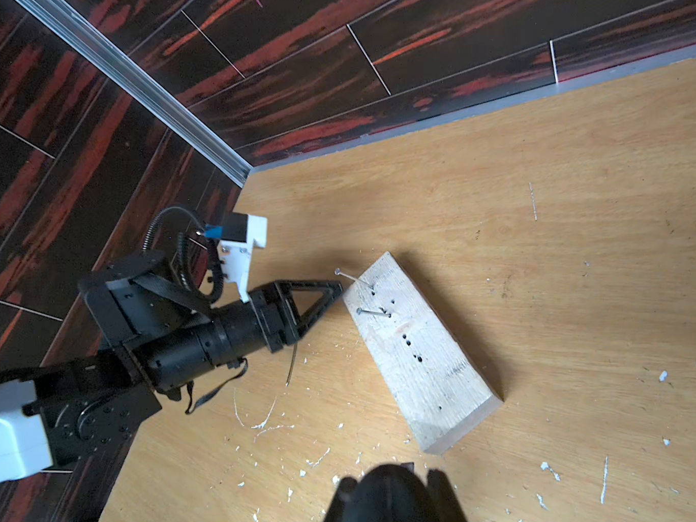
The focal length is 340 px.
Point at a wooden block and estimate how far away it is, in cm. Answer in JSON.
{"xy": [444, 395], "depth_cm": 30.8}
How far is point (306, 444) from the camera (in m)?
0.42
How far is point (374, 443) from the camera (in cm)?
36.9
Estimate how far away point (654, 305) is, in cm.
28.4
